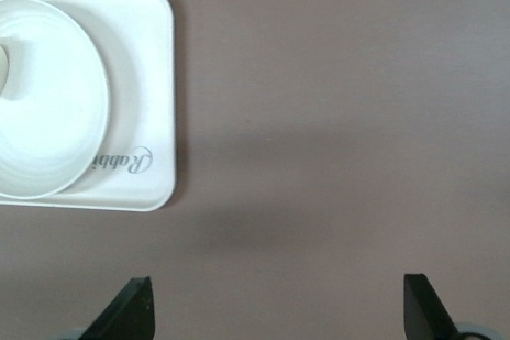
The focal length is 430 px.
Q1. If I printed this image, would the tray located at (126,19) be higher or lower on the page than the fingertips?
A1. Higher.

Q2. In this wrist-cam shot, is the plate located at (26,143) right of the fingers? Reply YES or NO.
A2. NO.

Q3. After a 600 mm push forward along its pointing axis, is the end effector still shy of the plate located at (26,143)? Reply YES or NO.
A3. NO.

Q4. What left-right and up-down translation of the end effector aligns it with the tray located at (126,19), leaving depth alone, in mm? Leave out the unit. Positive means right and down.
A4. -162, -136

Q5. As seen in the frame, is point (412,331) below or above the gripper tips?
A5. Below.

